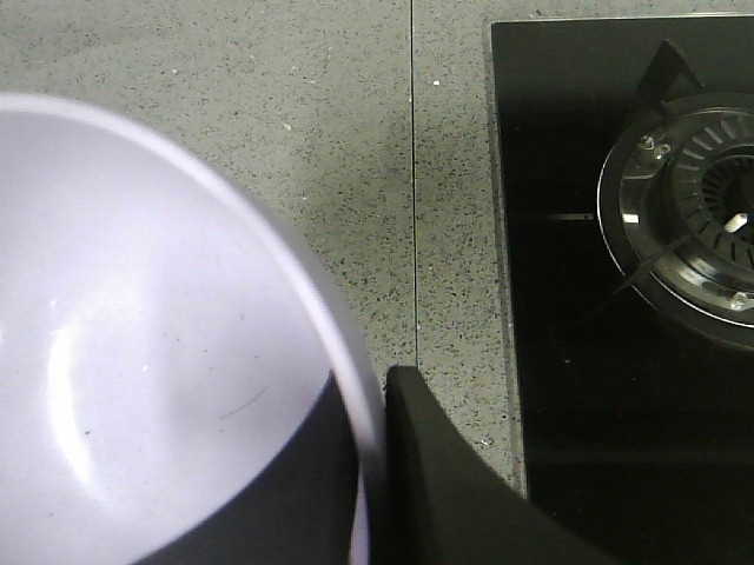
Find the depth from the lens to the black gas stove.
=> 40.3 cm
